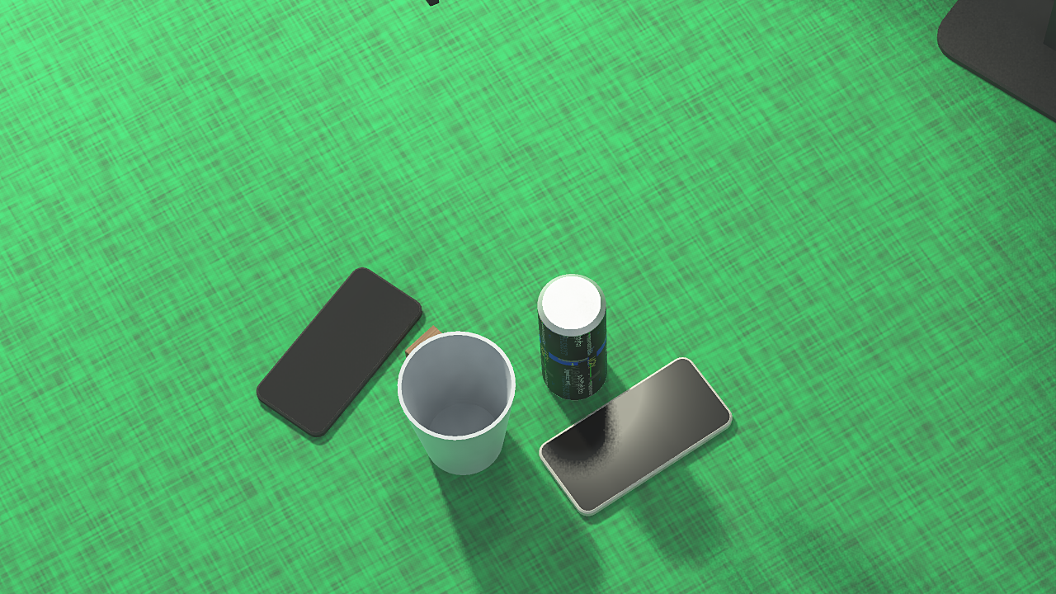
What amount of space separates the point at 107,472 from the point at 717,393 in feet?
1.625

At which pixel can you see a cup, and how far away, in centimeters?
(458, 399), 225.1 centimeters

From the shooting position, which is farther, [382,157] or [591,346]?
[382,157]

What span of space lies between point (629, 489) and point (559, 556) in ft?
0.253

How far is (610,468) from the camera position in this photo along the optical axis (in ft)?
7.297

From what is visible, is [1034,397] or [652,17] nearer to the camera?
[1034,397]

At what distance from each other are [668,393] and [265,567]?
13.83 inches

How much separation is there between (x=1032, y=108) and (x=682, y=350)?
0.371 m

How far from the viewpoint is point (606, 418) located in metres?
2.242

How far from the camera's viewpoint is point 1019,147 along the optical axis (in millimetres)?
2344

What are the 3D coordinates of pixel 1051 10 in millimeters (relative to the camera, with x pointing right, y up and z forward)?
(448, 245, 2387)

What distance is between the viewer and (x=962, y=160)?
7.677 feet

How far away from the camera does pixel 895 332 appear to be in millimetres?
2275

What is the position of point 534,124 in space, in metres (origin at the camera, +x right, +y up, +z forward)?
(0.005, 0.147, 2.368)

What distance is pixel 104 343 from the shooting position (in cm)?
229.4

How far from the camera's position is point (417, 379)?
2189 mm

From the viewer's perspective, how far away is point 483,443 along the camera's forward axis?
85.06 inches
